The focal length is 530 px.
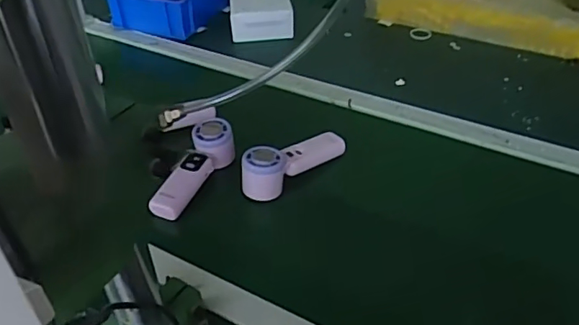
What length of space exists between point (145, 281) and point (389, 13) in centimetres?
84.7

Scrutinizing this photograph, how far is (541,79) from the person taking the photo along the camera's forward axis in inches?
36.79

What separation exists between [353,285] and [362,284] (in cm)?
1.8

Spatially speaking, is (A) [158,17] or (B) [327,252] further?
(A) [158,17]

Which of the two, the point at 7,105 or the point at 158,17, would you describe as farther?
the point at 158,17

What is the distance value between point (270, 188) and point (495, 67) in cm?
51.8

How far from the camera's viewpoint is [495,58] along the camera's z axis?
98.0 centimetres

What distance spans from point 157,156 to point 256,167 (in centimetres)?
30.4

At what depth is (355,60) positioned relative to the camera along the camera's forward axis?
1.005 m

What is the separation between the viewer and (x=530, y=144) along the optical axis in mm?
770

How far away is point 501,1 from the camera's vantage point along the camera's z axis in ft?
5.050

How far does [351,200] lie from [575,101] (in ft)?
1.359

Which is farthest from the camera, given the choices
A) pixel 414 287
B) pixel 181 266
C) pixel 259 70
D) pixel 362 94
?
pixel 259 70

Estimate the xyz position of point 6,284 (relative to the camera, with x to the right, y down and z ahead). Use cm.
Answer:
(-8.8, 3.8, 16.5)

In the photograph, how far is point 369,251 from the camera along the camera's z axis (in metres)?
0.886

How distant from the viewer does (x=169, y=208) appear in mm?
677

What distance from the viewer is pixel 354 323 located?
89.4cm

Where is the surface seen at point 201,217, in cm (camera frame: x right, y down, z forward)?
(-11.8, 7.4, 70.8)

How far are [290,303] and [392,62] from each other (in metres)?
0.482

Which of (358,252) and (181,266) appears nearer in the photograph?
(181,266)

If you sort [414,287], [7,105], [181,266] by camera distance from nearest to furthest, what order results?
[7,105] < [181,266] < [414,287]

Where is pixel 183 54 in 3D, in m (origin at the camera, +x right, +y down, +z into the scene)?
(-0.211, -0.217, 1.059)

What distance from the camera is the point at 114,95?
1146mm
